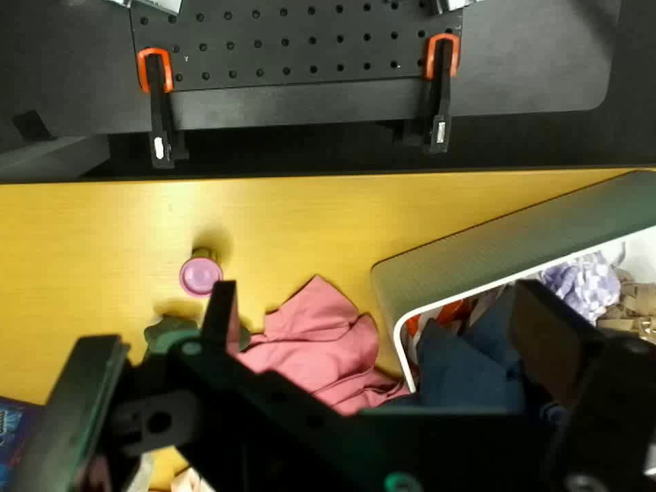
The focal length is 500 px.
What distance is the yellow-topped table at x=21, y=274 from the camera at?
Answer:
0.602 m.
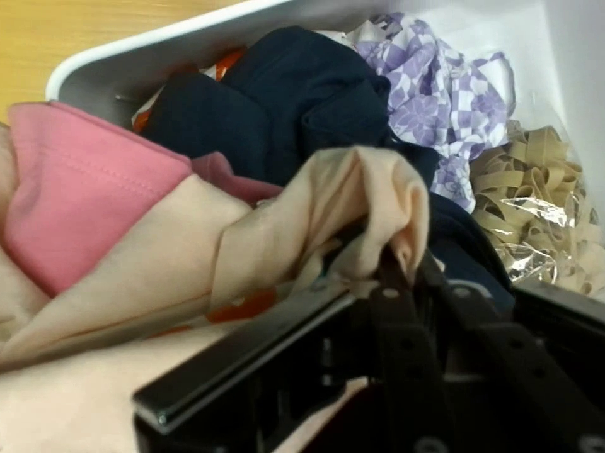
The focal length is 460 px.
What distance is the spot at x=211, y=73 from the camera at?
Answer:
0.289 m.
